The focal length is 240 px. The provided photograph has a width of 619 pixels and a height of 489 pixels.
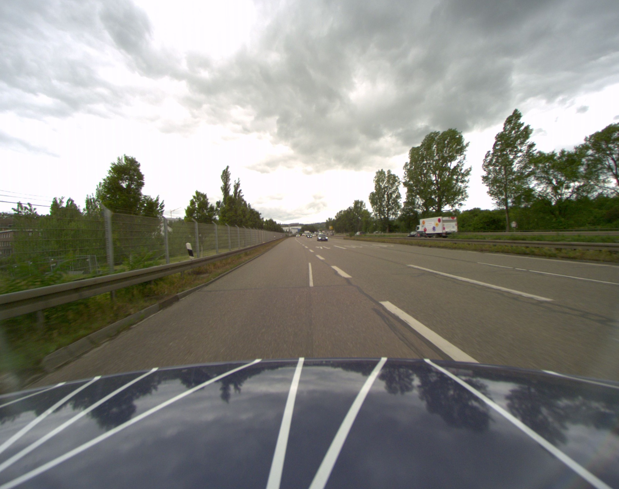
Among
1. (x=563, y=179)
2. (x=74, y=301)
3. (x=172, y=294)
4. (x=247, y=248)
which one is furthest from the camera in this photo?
(x=563, y=179)

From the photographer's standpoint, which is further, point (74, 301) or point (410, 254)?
point (410, 254)

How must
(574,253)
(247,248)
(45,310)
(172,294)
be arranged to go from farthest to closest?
(247,248) > (574,253) > (172,294) > (45,310)

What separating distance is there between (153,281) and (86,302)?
1867 millimetres

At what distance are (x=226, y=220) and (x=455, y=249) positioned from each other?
20933mm

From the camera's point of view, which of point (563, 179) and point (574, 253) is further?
point (563, 179)

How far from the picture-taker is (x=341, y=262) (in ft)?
42.3

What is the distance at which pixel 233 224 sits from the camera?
25.5 metres

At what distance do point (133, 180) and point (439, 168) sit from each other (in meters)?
57.2

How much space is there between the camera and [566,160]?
33.3m

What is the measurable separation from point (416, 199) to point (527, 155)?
2379cm

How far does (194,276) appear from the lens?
356 inches

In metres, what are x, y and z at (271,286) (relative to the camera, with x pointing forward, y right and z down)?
(7.84, -1.26, 1.33)

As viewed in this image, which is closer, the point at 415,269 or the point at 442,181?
the point at 415,269

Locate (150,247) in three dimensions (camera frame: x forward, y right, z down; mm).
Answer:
(7253, -4848, 71)

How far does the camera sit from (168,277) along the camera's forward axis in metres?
6.50

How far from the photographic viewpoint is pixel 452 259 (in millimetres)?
12761

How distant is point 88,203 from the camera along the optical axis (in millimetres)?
33522

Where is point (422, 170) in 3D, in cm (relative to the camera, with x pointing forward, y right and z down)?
(5813, 2656, -1751)

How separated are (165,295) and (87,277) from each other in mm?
1684

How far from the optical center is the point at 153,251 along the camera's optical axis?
7372 mm

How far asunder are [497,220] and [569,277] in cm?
4744

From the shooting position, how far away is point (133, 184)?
32.7ft
